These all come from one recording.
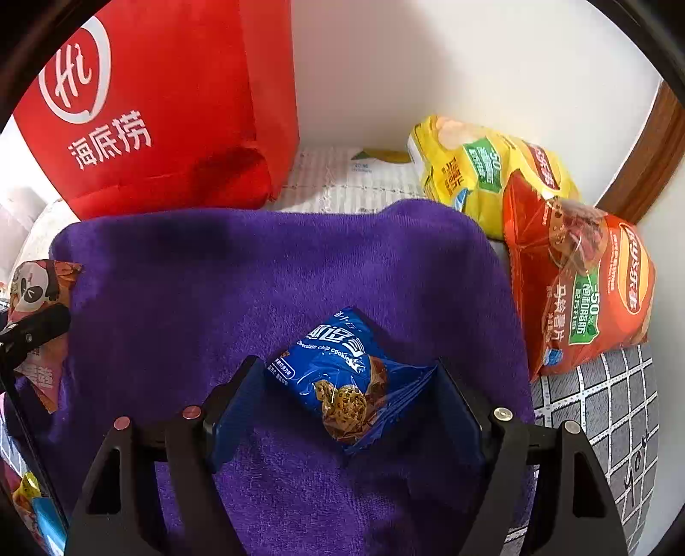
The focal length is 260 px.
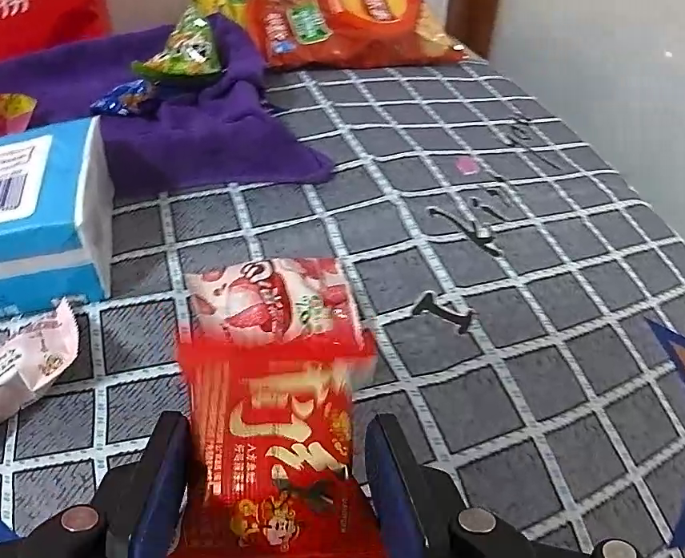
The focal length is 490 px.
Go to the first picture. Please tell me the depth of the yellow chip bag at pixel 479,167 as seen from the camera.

139 millimeters

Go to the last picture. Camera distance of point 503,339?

224 millimeters

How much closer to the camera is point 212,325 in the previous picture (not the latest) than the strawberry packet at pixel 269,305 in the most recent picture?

84 millimeters

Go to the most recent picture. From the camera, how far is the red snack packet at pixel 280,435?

104 millimeters

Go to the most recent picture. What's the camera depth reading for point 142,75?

328 millimeters

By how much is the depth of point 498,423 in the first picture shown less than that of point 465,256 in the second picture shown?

199 millimeters

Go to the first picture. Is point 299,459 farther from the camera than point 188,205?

No

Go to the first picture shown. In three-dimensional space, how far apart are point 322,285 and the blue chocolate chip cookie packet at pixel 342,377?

51 millimeters

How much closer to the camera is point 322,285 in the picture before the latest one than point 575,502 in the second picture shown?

35 millimeters

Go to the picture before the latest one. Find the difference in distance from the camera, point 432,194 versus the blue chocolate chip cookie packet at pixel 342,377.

69 millimeters

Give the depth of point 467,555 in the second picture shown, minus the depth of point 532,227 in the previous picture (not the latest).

-43 millimeters

